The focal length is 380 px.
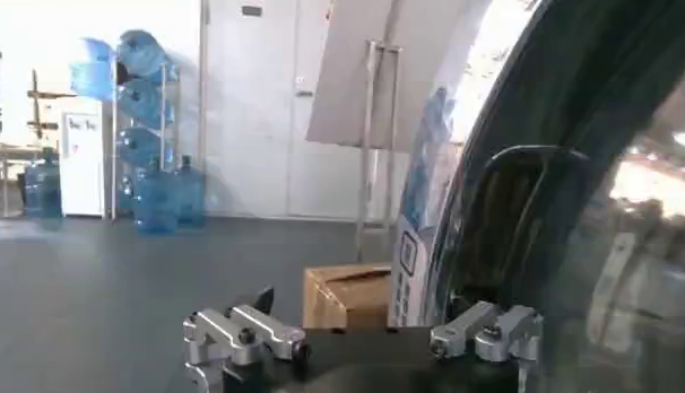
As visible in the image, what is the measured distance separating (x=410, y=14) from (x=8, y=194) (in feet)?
9.79

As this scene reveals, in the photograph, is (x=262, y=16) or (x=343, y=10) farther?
(x=262, y=16)

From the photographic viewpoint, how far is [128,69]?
100.61 inches

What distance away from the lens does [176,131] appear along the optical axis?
290.1 cm

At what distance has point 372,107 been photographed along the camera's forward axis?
4.478 ft

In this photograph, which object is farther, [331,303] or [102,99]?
[102,99]

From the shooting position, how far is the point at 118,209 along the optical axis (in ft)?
8.78

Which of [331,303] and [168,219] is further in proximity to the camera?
[168,219]

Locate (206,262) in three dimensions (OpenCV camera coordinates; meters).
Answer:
(-0.710, 0.344, 1.933)

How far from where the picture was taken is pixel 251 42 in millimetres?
2904

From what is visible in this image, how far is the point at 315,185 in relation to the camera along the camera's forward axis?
10.093 feet

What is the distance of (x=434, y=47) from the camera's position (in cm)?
139.5

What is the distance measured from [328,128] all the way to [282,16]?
6.437 ft

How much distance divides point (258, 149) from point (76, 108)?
49.14 inches

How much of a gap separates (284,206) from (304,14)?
1.51 m

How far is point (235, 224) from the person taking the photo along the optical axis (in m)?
2.86

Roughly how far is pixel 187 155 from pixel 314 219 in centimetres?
113.2

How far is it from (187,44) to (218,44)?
9.23 inches

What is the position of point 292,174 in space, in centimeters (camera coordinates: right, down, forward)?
(-40.9, -17.6, 304.8)

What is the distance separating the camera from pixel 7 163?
260.2 cm

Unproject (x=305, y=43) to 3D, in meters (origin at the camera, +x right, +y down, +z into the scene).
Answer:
(-0.289, -1.194, 2.949)
